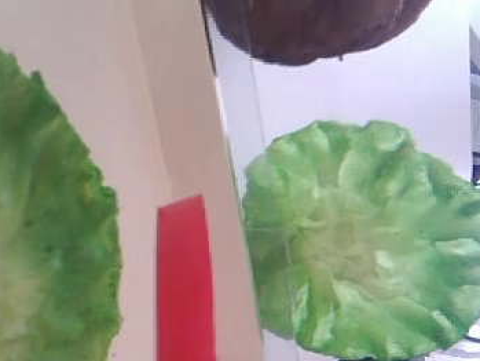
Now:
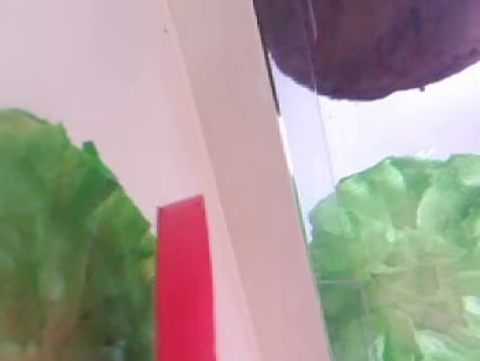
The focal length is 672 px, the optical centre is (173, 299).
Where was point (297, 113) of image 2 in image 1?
[234, 76]
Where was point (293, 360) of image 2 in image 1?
[221, 296]
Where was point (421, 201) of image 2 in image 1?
[342, 162]
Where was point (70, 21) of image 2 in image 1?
out of view
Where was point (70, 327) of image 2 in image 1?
[14, 230]
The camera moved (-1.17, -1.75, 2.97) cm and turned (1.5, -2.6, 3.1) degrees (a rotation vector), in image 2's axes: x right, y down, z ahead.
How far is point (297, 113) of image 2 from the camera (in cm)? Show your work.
Same point in image 1: (234, 76)
Lens distortion: small
Without the rotation = (234, 76) rotated by (-1.5, 2.6, -3.1) degrees = (253, 91)
Shift in x = 253 − 297 = -44 px
Pixels from centre = 253 − 173 = 80 px
Depth = (focal length × move right − pixels from centre × move ahead) ÷ shift = (672 × (-1.17) − 80 × 2.97) ÷ (-44) = (-786.24 − 237.6) ÷ (-44) = -1023.84 ÷ (-44) = 23.3 cm
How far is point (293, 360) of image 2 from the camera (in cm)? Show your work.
Same point in image 1: (221, 296)
Lens distortion: small
Without the rotation = (221, 296) rotated by (-1.5, 2.6, -3.1) degrees = (252, 310)
Shift in y = 310 − 360 = -50 px
Pixels from centre = 310 − 299 = 11 px
Depth = (focal length × move down − pixels from centre × move ahead) ÷ shift = (672 × (-1.75) − 11 × 2.97) ÷ (-50) = (-1176 − 32.67) ÷ (-50) = -1208.67 ÷ (-50) = 24.2 cm
